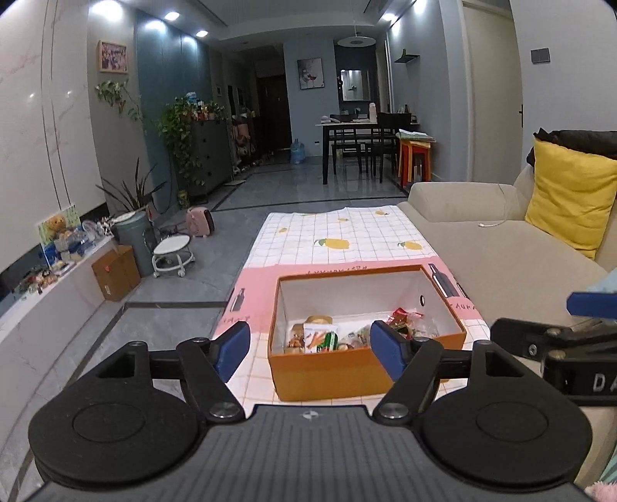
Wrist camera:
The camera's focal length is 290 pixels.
<question>Measured from the camera, is the surface at (423,254) farther than the surface at (81,294)?</question>
<answer>no</answer>
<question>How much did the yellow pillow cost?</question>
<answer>Can't tell from the photo.</answer>
<question>Tell me how far into the scene the surface at (226,245) sits, measured from the camera. Report lengths in centimetres.</question>
<answer>approximately 202 cm</answer>
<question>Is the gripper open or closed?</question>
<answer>Open.</answer>
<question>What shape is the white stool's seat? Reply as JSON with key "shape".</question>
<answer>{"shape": "round"}</answer>
<question>What's the range from the camera to the orange box seen at (328,370) (centimetres)?</question>
<answer>approximately 39 cm</answer>
